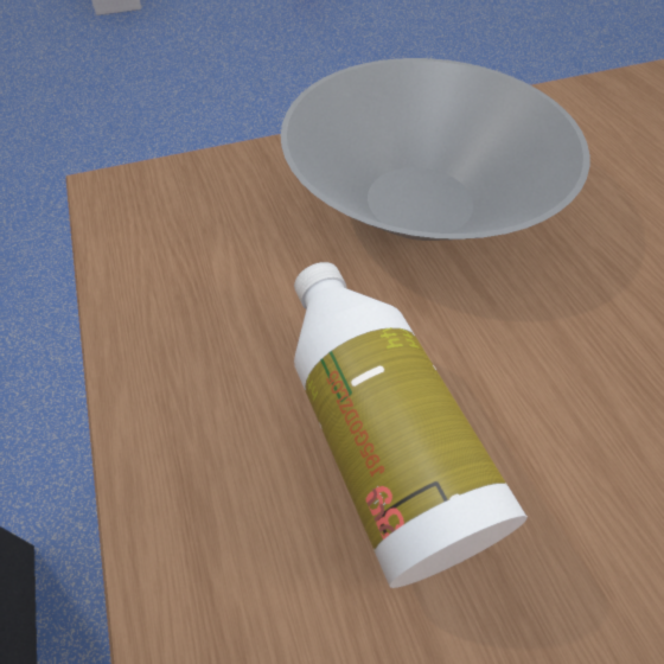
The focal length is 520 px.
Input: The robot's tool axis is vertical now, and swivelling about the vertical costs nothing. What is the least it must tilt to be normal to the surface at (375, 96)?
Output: 44 deg.
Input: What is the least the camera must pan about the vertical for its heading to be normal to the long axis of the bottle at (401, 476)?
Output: 68 deg.
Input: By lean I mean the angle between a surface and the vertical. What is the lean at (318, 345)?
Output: 46 deg.
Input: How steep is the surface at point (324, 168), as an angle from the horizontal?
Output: 44 deg.
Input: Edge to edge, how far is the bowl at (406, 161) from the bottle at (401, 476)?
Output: 3.1 cm.
